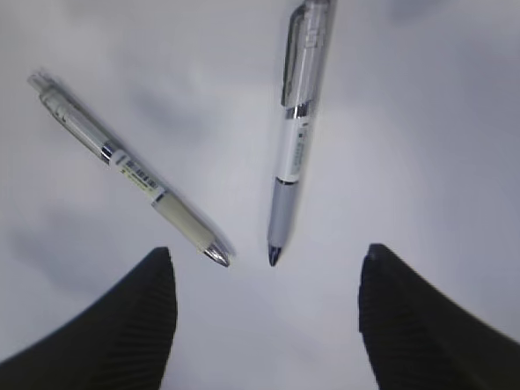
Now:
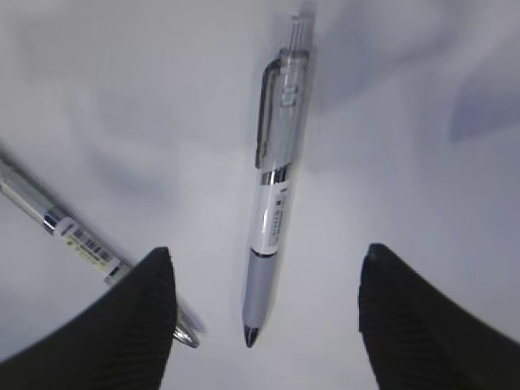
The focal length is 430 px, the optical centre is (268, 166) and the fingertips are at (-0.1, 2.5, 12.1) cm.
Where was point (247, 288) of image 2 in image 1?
[272, 211]
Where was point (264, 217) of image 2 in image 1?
[287, 148]
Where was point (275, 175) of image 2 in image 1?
[298, 110]
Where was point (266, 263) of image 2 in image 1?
[288, 190]
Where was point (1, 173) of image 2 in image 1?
[65, 110]
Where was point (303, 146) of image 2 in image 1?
[323, 84]
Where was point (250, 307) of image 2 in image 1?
[274, 229]
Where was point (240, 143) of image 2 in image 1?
[269, 82]
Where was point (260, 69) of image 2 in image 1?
[288, 14]
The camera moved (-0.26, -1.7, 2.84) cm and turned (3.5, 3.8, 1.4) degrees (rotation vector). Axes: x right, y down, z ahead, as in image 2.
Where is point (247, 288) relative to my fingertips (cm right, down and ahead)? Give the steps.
In image 1: (272, 211)
Lens distortion: small
With the camera's turn undone = (272, 211) rotated by (-3.5, -3.8, -1.4) degrees = (245, 238)
Parallax in y = 238 − 288 = -50 px
Pixels from centre = 238 − 166 = 72 px
Depth = (focal length × move down − pixels from centre × move ahead) / parallax = (430 × (-1.7) − 72 × 2.84) / (-50) = (-731 − 204.48) / (-50) = -935.48 / (-50) = 18.7 cm
Right of the camera = (x − centre x) × depth / focal length = (247 − 268) × 18.7 / 430 = -0.9 cm
Down from the camera = (y − centre y) × depth / focal length = (288 − 166) × 18.7 / 430 = 5.3 cm
Offset = (right, down, depth) − fingertips = (-0.9, 5.3, 18.7) − (-0.1, 2.5, 12.1) = (-0.8, 2.8, 6.6) cm
Between the fingers? no
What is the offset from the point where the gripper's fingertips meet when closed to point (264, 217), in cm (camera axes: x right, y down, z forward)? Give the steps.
In image 1: (287, 148)
Lens distortion: small
With the camera's turn undone = (287, 148) rotated by (-3.5, -3.8, -1.4) degrees = (258, 174)
Parallax in y = 174 − 217 = -43 px
Pixels from centre = 174 − 166 = 8 px
Depth = (focal length × move down − pixels from centre × move ahead) / parallax = (430 × (-1.7) − 8 × 2.84) / (-43) = (-731 − 22.72) / (-43) = -753.72 / (-43) = 17.5 cm
Right of the camera = (x − centre x) × depth / focal length = (264 − 268) × 17.5 / 430 = -0.2 cm
Down from the camera = (y − centre y) × depth / focal length = (217 − 166) × 17.5 / 430 = 2.1 cm
Offset = (right, down, depth) − fingertips = (-0.2, 2.1, 17.5) − (-0.1, 2.5, 12.1) = (-0.1, -0.4, 5.4) cm
Between the fingers? no
